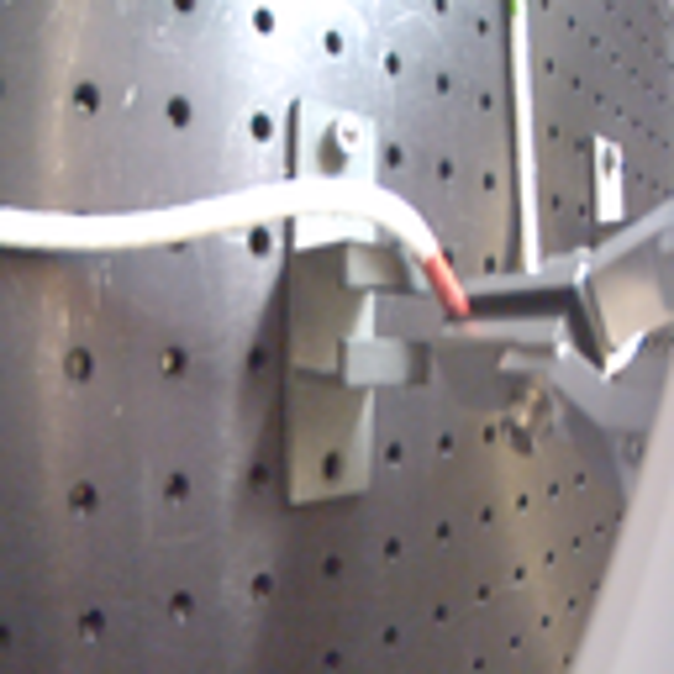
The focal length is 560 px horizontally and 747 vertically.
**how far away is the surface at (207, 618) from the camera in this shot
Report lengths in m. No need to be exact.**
Around 0.14 m.

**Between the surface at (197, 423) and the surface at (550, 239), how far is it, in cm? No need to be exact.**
I get 17 cm.

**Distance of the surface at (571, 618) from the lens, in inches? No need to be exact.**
Roughly 10 in from the viewpoint.

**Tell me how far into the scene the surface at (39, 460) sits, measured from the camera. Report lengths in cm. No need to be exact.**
It's about 11 cm away.

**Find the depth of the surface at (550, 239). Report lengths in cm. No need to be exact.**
23 cm from the camera.

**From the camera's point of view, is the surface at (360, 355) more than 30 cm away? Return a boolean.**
False

